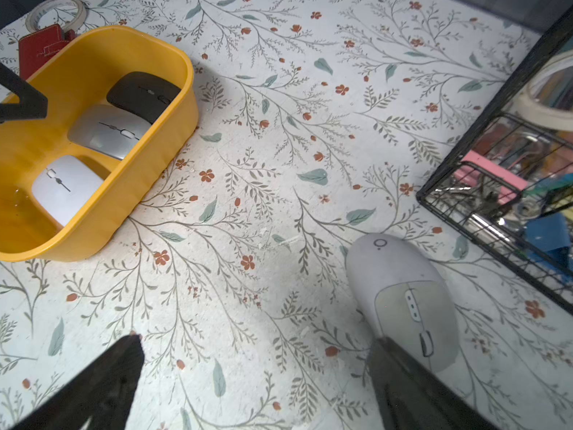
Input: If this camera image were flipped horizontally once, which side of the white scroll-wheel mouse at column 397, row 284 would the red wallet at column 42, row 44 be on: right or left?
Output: Right
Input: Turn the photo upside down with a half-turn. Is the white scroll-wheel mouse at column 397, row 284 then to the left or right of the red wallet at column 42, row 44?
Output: Left
